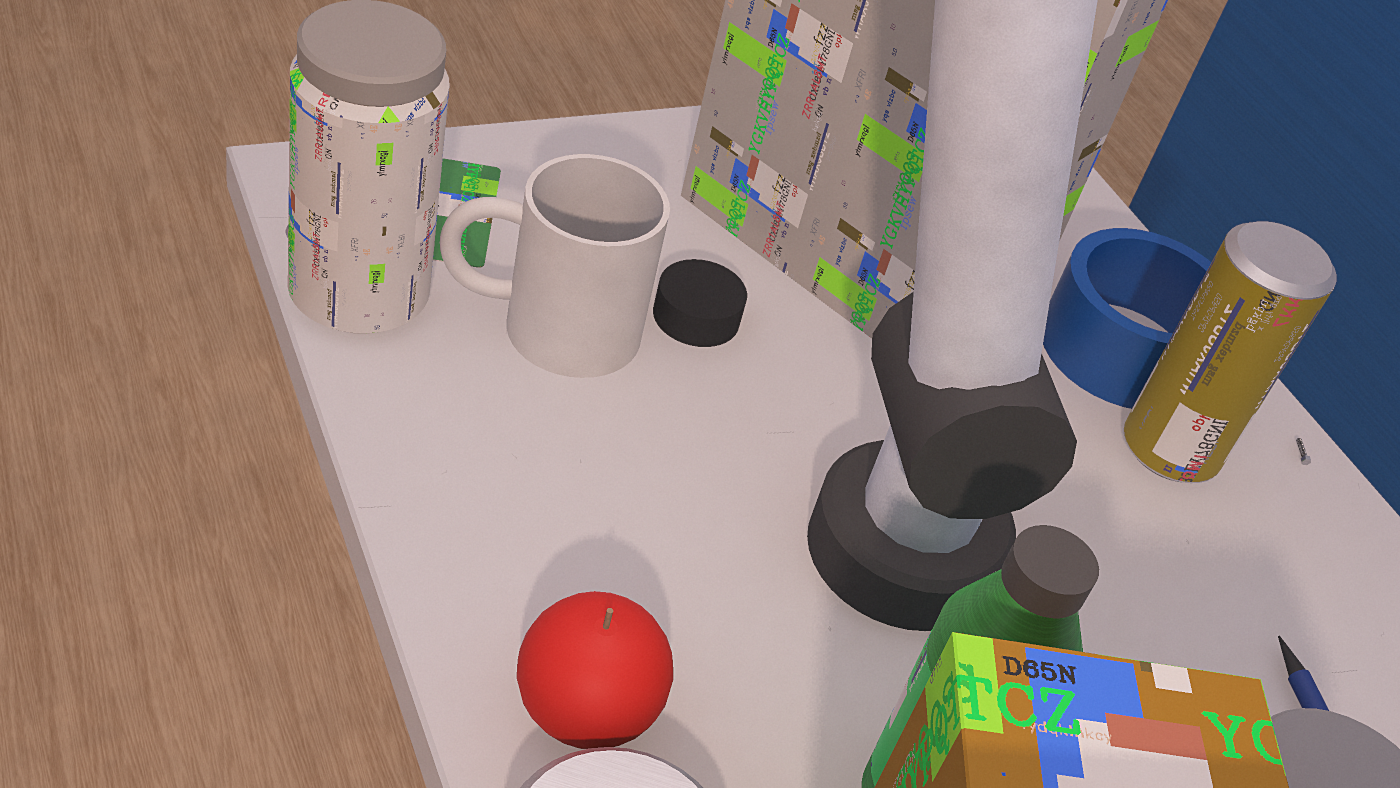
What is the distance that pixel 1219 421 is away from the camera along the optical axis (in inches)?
30.10

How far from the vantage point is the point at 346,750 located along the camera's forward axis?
50.79 inches

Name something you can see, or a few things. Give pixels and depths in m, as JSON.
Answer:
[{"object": "cap", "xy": [699, 303], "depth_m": 0.798}]

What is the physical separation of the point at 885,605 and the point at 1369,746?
211 millimetres

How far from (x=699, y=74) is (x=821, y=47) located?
4.429 ft

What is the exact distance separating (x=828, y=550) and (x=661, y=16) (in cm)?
160.2

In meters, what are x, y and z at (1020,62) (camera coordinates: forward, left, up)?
(0.506, -0.103, 0.106)

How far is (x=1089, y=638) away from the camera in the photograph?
71.6 cm

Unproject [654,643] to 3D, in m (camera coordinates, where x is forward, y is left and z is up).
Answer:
(0.604, 0.017, -0.095)

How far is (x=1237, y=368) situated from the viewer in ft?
2.431

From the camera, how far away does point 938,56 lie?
0.527m

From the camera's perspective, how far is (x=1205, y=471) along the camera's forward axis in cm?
79.1

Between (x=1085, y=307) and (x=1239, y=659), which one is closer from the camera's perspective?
(x=1239, y=659)

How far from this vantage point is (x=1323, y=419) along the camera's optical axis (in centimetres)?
107.8

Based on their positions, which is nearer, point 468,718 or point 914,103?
point 468,718

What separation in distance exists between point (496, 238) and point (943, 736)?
1.422 feet

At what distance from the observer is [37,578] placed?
1350 mm

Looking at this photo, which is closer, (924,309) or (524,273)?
(924,309)
